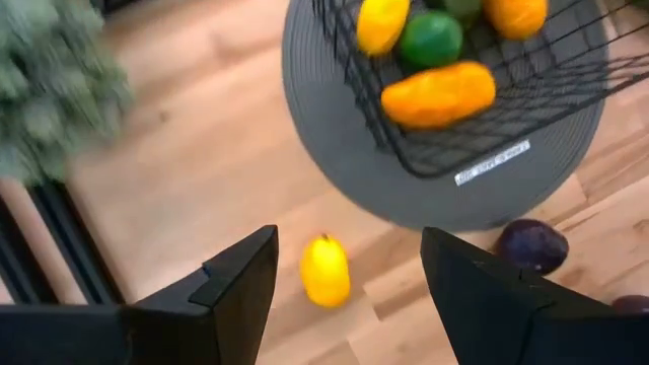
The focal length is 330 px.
What is the real-world size of the yellow lemon at (322, 264) at its longest?
Answer: about 6.6 cm
How far does the yellow lemon at (322, 264) sit from the black basket at (555, 70)?
Answer: about 34.0 cm
Need the closer of the yellow lemon at (322, 264) and the black basket at (555, 70) to the camera.
Answer: the yellow lemon
How much is the width of the yellow lemon at (322, 264)?
Answer: about 4.6 cm
Give me the depth of the green fruit at (431, 40).
Answer: about 31.1 cm
